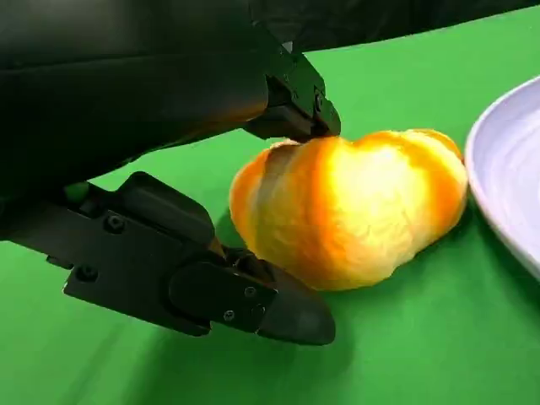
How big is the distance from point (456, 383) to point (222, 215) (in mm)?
145

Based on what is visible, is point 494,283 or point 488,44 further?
point 488,44

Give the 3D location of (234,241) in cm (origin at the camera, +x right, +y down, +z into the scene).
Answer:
(-2.2, 2.1, 18.3)

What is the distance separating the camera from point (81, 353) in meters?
0.148

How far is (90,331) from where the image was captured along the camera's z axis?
0.521 ft

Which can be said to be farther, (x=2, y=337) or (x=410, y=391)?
(x=2, y=337)

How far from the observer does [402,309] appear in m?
0.124

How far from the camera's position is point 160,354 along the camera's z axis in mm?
140

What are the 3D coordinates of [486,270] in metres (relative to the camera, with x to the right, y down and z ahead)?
(0.083, 0.026, 0.129)

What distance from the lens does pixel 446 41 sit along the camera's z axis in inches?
13.32

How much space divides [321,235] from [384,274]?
0.029 m

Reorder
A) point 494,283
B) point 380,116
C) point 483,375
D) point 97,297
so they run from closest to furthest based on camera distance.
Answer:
point 97,297, point 483,375, point 494,283, point 380,116

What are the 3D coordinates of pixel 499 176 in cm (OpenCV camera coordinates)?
(10.7, -1.3, 15.7)

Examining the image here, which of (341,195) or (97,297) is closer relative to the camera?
(97,297)

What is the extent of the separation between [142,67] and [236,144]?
218 millimetres

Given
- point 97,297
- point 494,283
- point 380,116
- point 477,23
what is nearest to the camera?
point 97,297

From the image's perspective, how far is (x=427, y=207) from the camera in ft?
0.421

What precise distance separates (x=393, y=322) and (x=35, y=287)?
0.671ft

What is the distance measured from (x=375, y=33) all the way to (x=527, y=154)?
2.451 ft

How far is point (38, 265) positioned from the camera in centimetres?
21.8

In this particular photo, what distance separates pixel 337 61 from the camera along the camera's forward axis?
0.389 metres

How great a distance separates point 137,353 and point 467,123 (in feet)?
0.737

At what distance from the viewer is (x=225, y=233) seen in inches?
7.52
